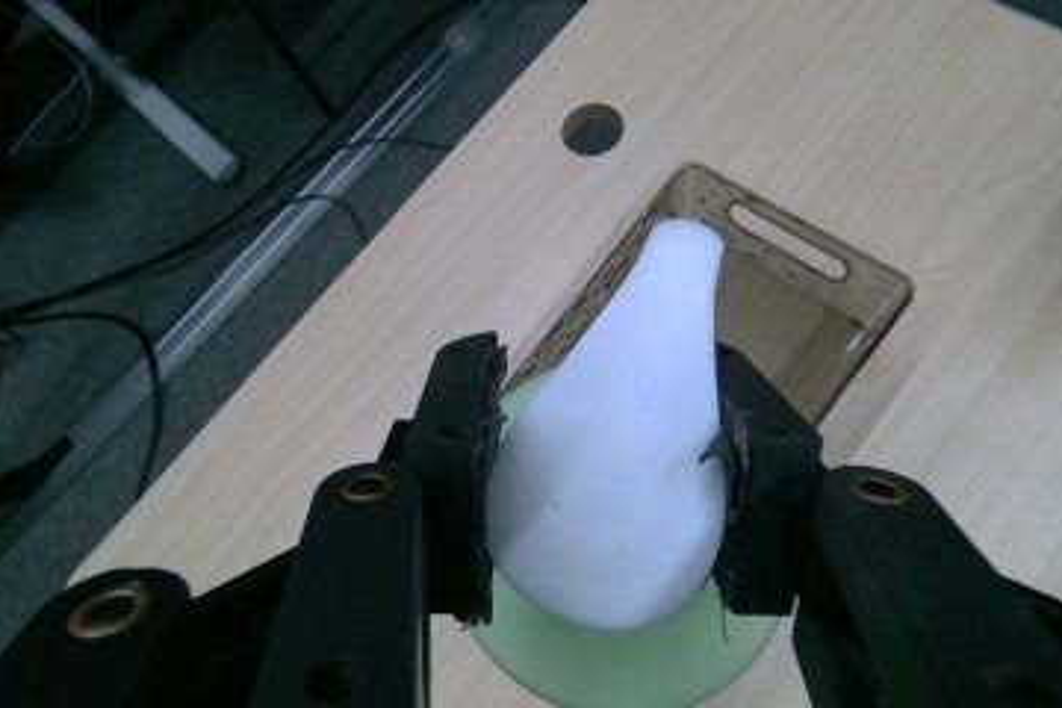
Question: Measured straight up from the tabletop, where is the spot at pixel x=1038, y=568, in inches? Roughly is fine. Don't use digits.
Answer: Zero inches

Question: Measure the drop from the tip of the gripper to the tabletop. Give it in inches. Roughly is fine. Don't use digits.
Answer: Thirteen inches

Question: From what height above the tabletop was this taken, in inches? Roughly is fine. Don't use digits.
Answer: Seventeen inches

